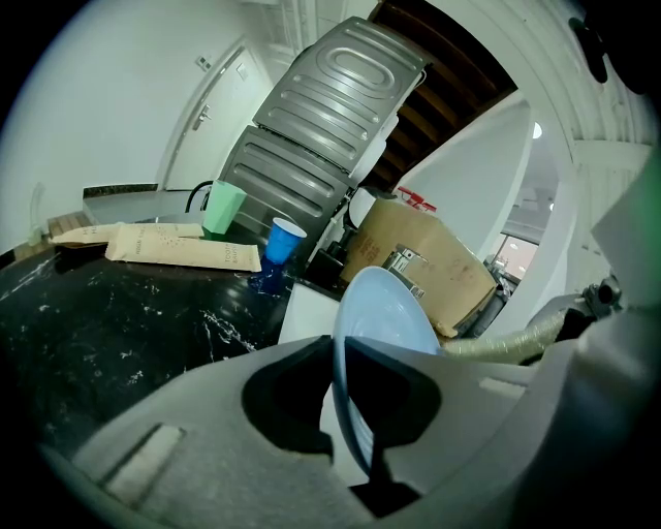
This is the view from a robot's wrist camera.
- Depth of the ribbed grey metal panel at <321, 115> from the viewer?
- 47.5 cm
- What's the depth to the point at <223, 138>?
- 153.3 cm
- Which object, the point at <394, 130> or the point at <250, 174>, has more distance to the camera?
- the point at <394, 130>
- farther from camera: the point at <289, 187> or the point at <474, 229>?
- the point at <474, 229>
- Work out how far the point at <474, 229> is from the ribbed grey metal panel at <321, 115>.
- 104.4 cm
